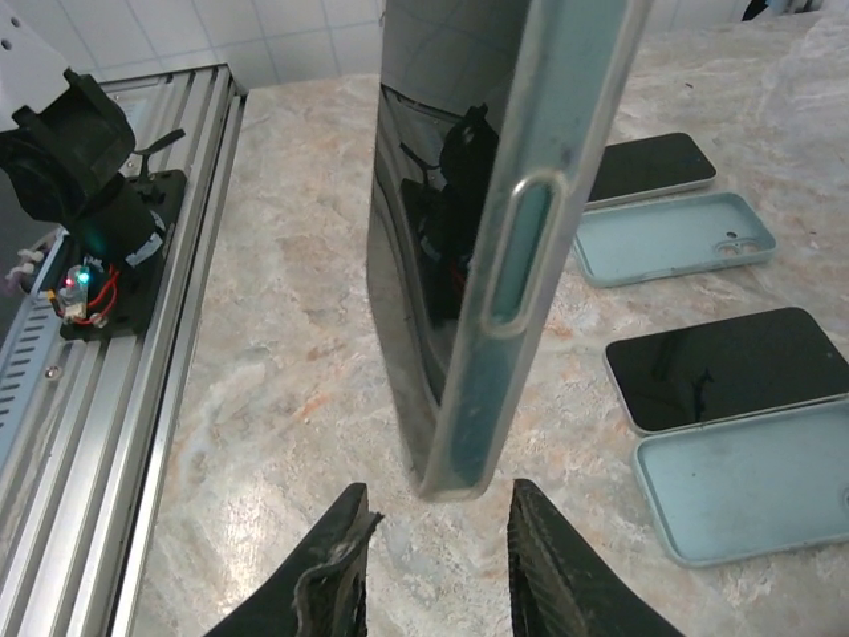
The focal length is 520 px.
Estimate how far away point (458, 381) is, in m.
0.071
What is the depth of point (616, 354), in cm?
35.6
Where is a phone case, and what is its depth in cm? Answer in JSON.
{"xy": [658, 239], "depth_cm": 41.8}
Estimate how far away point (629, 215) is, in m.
0.434
